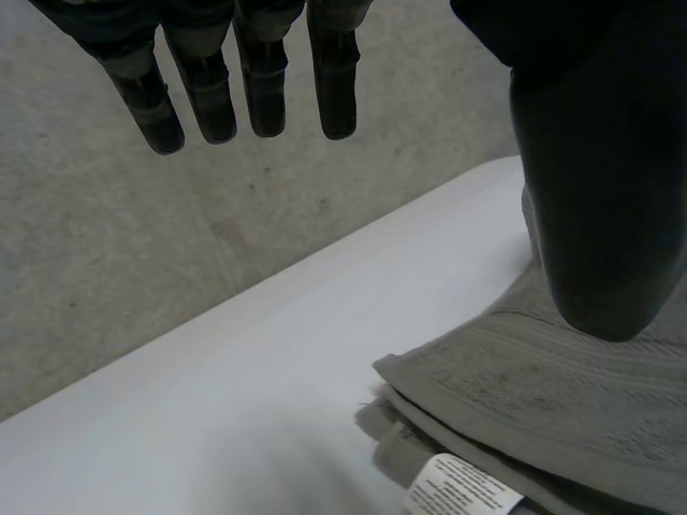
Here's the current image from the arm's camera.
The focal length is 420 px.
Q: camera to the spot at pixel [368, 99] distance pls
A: about 802 mm
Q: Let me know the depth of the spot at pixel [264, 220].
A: about 718 mm
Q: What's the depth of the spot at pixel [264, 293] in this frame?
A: about 661 mm
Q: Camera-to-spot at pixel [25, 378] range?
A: about 564 mm
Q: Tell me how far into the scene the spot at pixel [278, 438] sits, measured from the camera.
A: about 338 mm
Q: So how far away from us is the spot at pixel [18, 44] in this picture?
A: about 530 mm
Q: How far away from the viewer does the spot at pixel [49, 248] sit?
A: about 565 mm
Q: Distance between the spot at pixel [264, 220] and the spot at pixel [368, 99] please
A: about 313 mm
